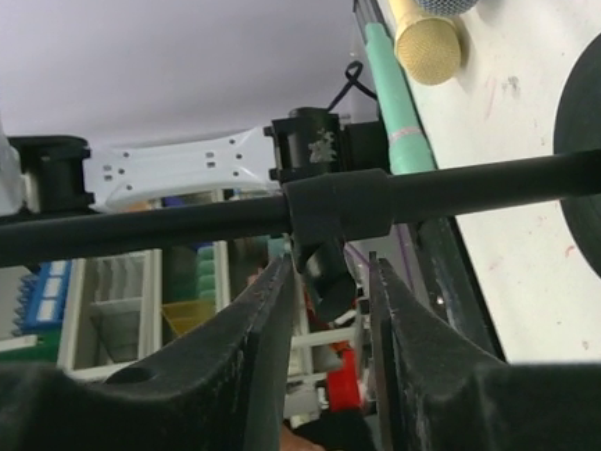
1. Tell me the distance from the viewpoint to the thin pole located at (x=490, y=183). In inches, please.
Close to 6.9 in.
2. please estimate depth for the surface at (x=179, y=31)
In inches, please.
Approximately 31.6 in.
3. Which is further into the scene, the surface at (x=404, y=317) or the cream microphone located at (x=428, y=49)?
That's the cream microphone located at (x=428, y=49).
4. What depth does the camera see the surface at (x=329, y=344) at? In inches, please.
It's about 97.6 in away.
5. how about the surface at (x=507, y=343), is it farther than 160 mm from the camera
Yes.
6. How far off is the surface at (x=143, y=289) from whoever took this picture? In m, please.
2.542 m, roughly.
